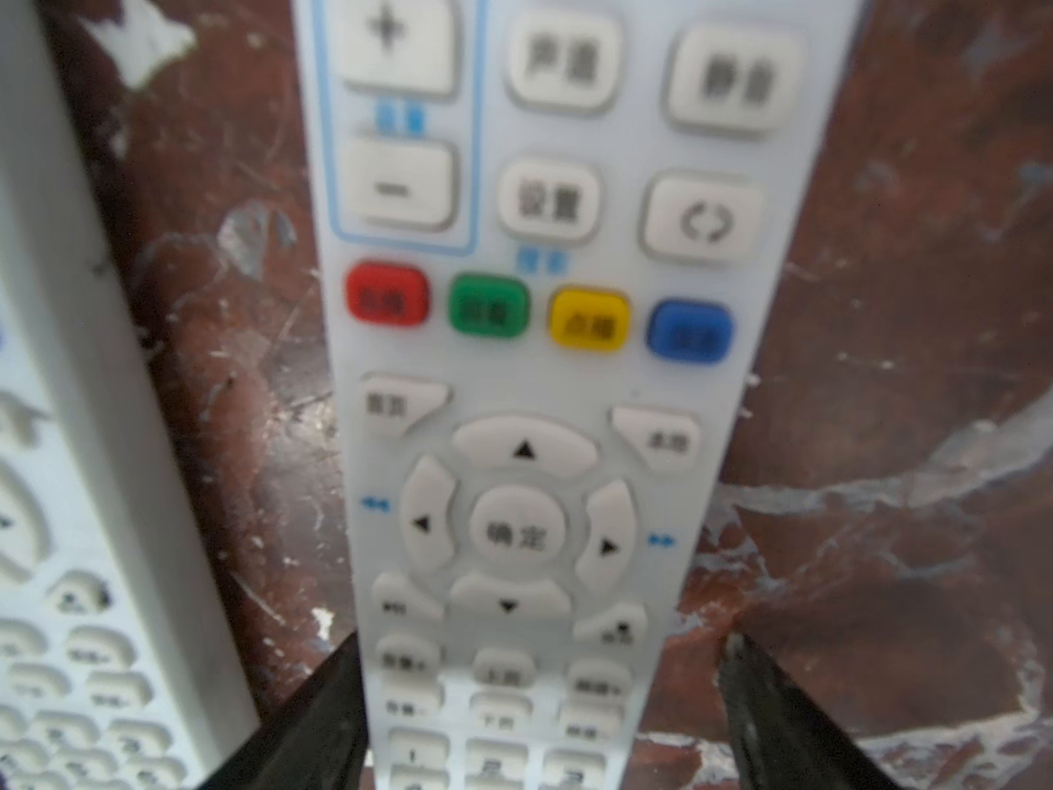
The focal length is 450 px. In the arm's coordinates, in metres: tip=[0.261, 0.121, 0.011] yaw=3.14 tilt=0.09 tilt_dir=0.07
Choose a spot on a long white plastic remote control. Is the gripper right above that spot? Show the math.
Long white plastic remote control: at (86, 670)
Going straight down, the gripper lands at: (537, 653)
Error right in the image ≈ -0.079 m
Error up in the image ≈ 0.012 m (as if seen from straight overhead; perspective puts the point's pixel below the landing spot)
Image right, in the arm's axes = (cos(yaw), sin(yaw)) = (cos(3.14), sin(3.14)) = (-1.000, 0.002)
Image up, in the arm's axes = (-sin(yaw), cos(yaw)) = (-0.002, -1.000)
Move = error right · image right + error up · image up = -0.079 · (-1.000, 0.002) + 0.012 · (-0.002, -1.000) = (0.079, -0.012) m
Target = tip + move = (0.261, 0.121) + (0.079, -0.012) = (0.340, 0.109) m
Distance to move = √(0.079² + (-0.012)²) = 0.080 m
Lined up (within 0.02 m)? 0.080 ≥ 0.02, so no
